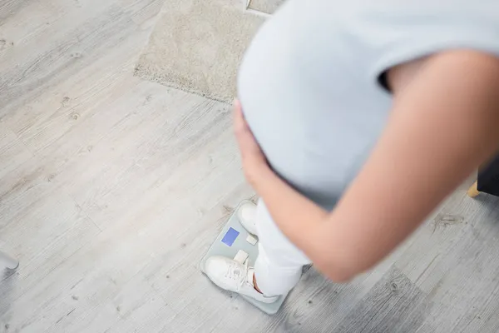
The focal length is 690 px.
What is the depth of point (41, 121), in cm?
243.5
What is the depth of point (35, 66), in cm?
251.9
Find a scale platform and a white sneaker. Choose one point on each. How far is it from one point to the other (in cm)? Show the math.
Scale platform: at (232, 248), depth ≈ 226.5 cm
White sneaker: at (234, 277), depth ≈ 213.8 cm
Difference across the image ≈ 7.5 cm
Depth difference = 226.5 - 213.8 = 12.7 cm
Distance = √(difference across the image² + depth difference²) = √(7.5² + 12.7²) = 14.7 cm
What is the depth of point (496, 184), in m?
2.216
